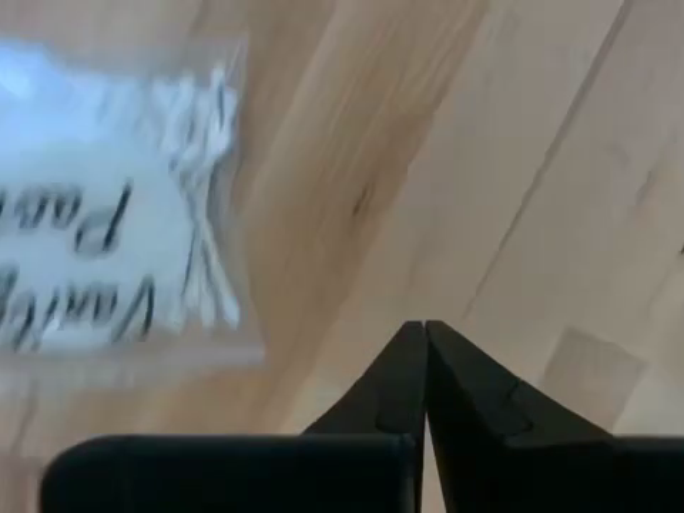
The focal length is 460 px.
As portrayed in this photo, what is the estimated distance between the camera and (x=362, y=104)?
0.154m

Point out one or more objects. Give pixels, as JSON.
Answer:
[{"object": "small clear packet", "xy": [87, 214]}]

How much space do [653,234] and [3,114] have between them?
230 mm

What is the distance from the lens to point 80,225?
0.150m

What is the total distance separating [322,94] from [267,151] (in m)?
0.026

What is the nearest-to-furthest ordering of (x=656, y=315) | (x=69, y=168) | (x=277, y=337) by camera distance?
(x=69, y=168), (x=277, y=337), (x=656, y=315)

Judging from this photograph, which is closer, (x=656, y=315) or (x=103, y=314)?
(x=103, y=314)

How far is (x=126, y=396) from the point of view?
0.163 m

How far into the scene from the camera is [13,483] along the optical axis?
16.4cm

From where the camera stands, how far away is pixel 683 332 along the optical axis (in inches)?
7.51

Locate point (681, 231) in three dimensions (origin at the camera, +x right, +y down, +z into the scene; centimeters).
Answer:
(14.3, -1.1, 18.0)

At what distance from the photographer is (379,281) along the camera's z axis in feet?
0.548

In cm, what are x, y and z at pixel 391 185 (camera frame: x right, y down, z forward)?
(1.7, -2.5, 16.0)

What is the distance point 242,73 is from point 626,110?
0.140 meters

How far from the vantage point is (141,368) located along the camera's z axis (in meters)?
0.162

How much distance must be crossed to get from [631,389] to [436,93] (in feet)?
0.510

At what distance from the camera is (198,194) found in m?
0.153
